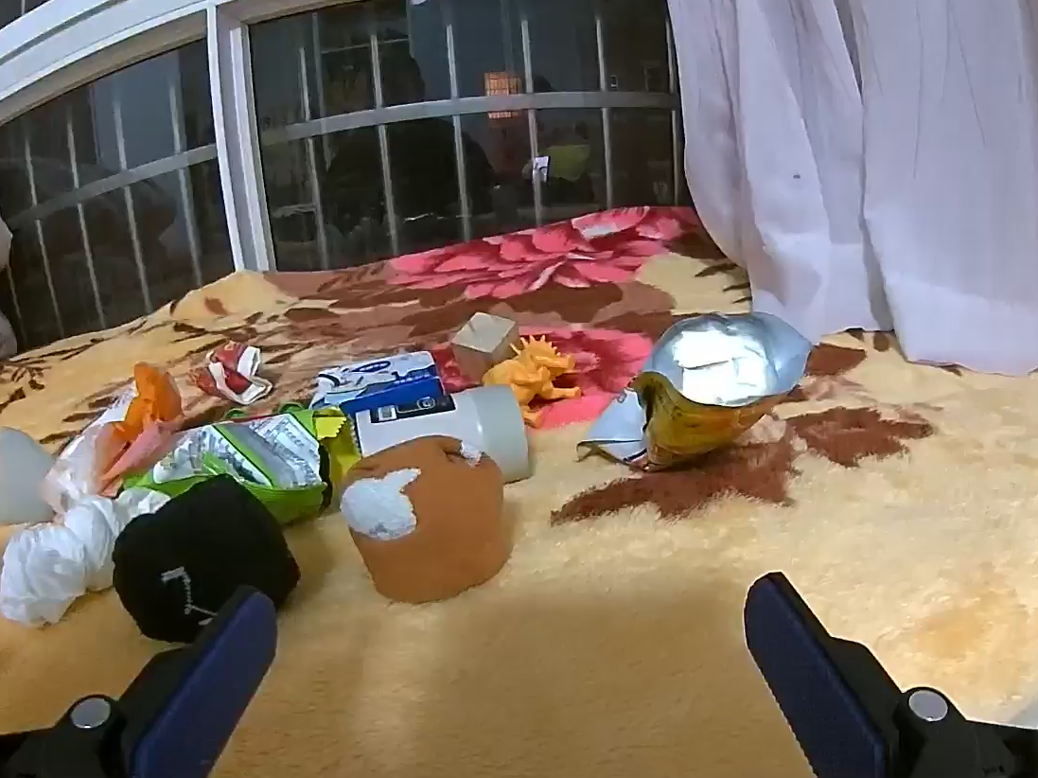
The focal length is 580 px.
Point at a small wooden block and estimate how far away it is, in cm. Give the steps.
Position in the image: (486, 340)
Edges: (457, 363), (512, 320)
Apparent size = sqrt((512 - 457)^2 + (363 - 320)^2) = 70 px
Actual size ≈ 4.8 cm
Depth = focal length * actual size / apparent size = 580 * 4.8 / 70 = 39.8 cm
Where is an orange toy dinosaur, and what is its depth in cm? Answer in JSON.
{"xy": [529, 374], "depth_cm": 35.6}
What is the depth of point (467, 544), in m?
0.177
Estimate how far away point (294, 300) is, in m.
0.661
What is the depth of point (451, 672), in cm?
15.2
